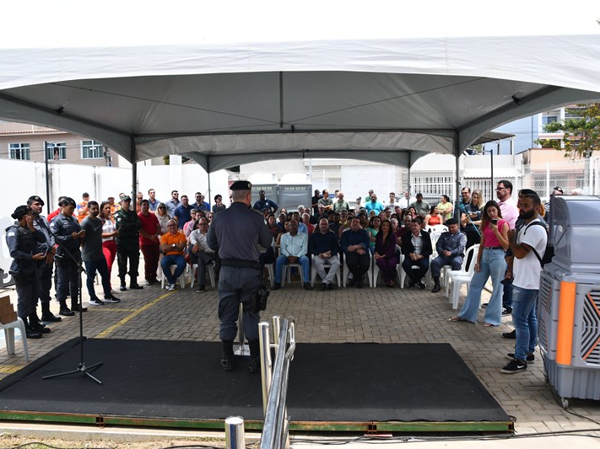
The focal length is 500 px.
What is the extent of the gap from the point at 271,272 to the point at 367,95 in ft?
12.3

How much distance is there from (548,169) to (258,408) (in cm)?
1354

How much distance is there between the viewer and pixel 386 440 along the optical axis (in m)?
3.59

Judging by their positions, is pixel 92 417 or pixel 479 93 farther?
pixel 479 93

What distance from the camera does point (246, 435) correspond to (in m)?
3.67

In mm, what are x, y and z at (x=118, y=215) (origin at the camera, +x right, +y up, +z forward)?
(-3206, 164, 8896)

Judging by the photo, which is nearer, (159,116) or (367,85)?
(367,85)

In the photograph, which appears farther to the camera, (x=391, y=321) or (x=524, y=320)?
(x=391, y=321)

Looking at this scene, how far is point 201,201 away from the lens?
1286 cm

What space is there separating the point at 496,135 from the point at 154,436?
29.4 feet

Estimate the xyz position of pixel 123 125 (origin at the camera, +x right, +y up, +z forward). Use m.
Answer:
(-3.17, 1.79, 9.04)

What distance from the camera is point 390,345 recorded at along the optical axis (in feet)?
18.0

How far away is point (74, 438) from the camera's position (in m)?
3.76

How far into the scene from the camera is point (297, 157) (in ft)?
45.2

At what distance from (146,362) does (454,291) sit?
15.3 feet

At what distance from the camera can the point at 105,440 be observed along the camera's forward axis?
3705 mm

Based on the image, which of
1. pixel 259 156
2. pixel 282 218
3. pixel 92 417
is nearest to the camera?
pixel 92 417

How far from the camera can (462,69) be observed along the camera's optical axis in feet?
13.2

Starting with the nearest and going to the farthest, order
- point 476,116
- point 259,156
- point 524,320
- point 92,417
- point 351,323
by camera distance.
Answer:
point 92,417 < point 524,320 < point 351,323 < point 476,116 < point 259,156

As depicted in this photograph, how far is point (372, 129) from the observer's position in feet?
33.1

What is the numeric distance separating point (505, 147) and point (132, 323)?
132ft

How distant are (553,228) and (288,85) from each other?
4057mm

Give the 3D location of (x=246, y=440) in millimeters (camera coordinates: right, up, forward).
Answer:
(-381, -1547, 3601)
